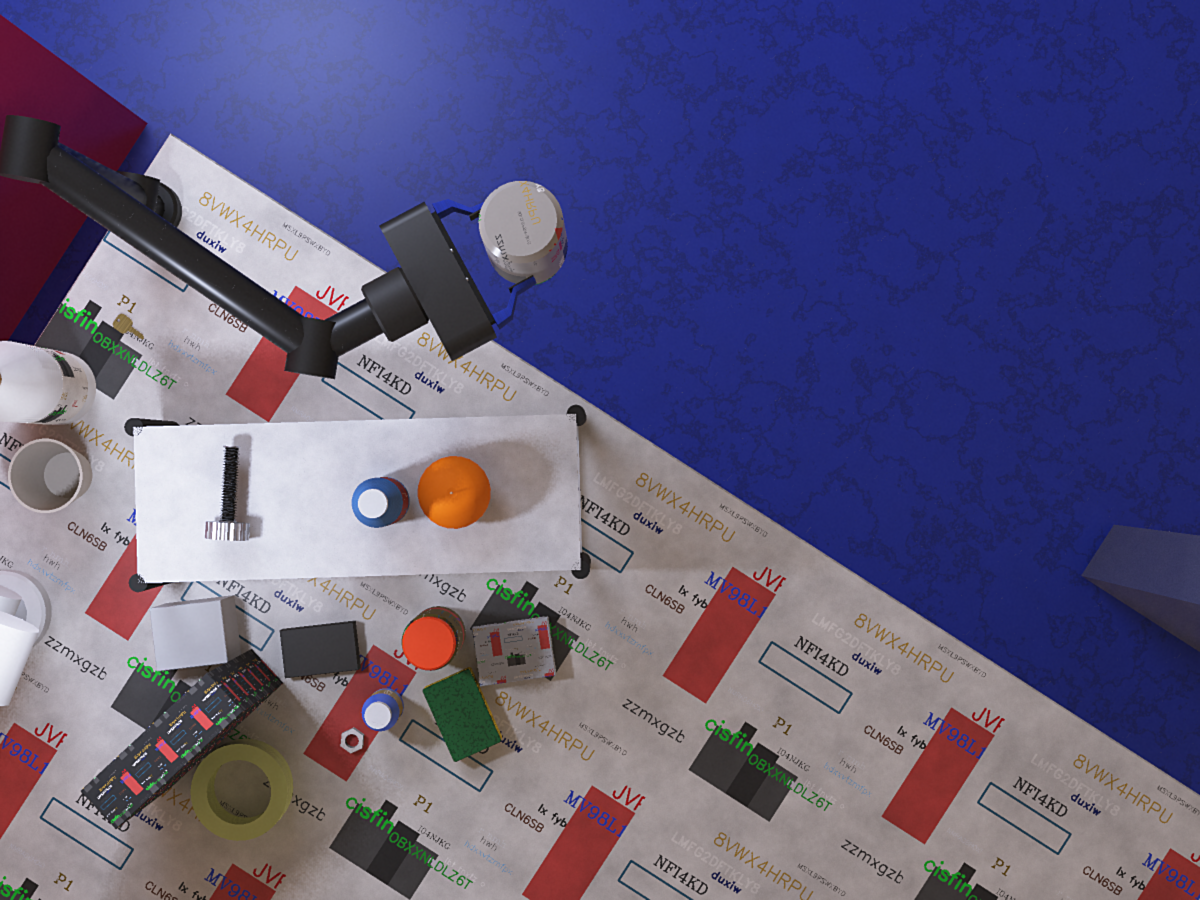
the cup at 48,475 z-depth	2.52 m
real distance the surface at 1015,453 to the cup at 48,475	1.58 m
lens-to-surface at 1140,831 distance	2.52 m
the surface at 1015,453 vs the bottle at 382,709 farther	The surface at 1015,453
